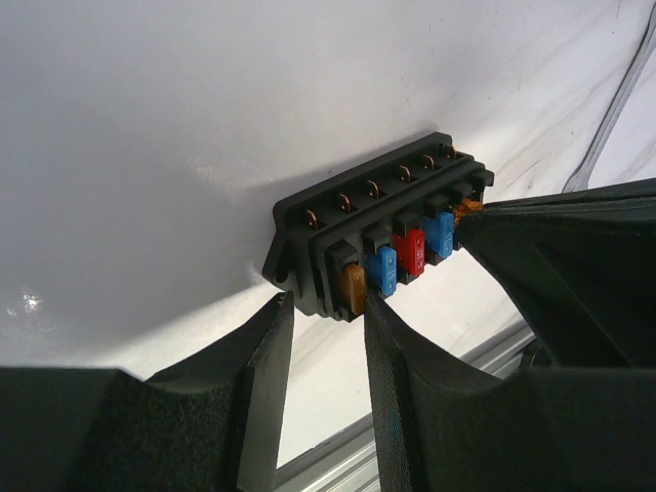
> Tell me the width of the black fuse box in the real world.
5.2 cm
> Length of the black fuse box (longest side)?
10.5 cm
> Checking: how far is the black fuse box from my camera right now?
15.1 cm
